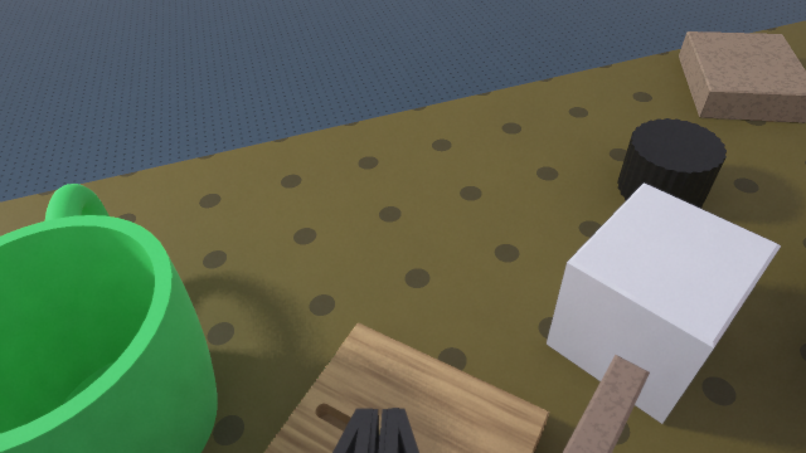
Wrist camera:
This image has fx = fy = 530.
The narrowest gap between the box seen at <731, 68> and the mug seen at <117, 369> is 264 millimeters.
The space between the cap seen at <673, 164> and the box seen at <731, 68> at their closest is 47 millimeters.
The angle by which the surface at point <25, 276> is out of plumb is 2 deg.
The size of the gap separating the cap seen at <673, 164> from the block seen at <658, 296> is 39 millimeters.
